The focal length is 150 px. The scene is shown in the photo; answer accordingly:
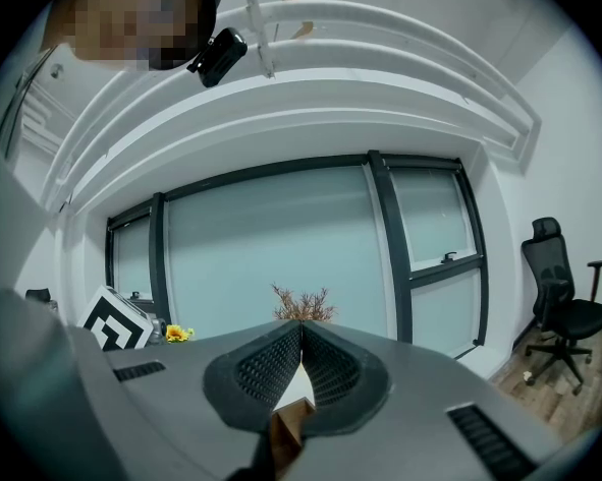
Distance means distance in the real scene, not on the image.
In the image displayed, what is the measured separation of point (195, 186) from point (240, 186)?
1.198 feet

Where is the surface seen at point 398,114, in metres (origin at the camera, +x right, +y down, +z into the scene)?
(0.593, -0.781, 0.692)

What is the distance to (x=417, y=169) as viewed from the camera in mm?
969

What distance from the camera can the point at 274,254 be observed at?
94.1 cm

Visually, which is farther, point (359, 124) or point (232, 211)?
point (232, 211)

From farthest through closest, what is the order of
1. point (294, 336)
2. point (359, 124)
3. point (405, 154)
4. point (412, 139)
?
point (405, 154)
point (412, 139)
point (359, 124)
point (294, 336)

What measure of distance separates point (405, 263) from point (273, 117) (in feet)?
3.737

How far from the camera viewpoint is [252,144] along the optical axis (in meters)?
0.775

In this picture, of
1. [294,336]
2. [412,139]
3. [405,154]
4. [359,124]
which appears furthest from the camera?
[405,154]

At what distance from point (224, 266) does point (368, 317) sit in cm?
98.5

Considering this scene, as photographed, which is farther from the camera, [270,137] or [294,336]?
[270,137]

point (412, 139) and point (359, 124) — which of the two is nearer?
point (359, 124)

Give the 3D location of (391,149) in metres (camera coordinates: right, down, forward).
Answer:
(0.641, -0.651, 0.912)

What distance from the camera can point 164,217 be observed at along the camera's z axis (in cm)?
99.9

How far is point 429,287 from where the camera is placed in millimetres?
864

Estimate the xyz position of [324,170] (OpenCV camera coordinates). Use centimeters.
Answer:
(16.2, -49.2, 101.6)

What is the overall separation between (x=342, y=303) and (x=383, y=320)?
1.027 ft

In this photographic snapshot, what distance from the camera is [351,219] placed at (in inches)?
37.74

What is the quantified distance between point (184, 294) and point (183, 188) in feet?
2.602

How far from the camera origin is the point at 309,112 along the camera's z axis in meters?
0.702

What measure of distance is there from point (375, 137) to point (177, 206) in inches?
59.01

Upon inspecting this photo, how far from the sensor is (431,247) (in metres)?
0.912

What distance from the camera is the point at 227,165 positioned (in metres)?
0.904
